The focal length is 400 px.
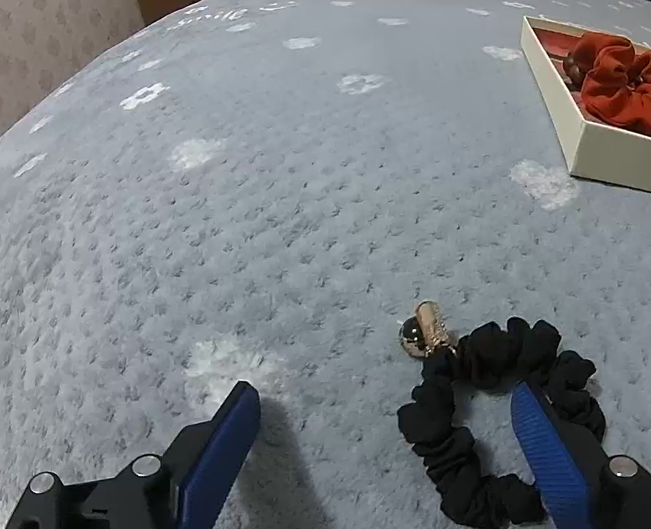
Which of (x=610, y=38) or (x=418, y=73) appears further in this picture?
(x=418, y=73)

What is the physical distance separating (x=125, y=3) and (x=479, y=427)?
6.529 ft

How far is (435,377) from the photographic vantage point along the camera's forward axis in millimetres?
109

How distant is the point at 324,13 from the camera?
0.465 meters

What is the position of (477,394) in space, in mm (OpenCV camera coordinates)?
(49, 42, 117)

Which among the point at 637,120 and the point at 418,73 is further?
the point at 418,73

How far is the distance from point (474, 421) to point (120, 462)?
0.119 meters

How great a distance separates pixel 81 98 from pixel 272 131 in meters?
0.333

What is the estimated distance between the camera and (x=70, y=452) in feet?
0.374

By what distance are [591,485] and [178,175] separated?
0.232m

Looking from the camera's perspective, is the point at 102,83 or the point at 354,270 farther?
the point at 102,83

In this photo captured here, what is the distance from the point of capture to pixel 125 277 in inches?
6.60

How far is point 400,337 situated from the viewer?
0.422ft

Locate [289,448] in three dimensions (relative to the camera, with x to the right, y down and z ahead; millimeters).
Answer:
(-13, 56, 113)

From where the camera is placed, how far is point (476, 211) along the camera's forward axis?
0.172m

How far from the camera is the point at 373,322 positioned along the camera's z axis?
5.50 inches

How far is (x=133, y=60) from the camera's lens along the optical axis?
0.463 metres

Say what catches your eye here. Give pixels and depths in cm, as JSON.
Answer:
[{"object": "black scrunchie", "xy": [487, 422], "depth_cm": 11.1}]
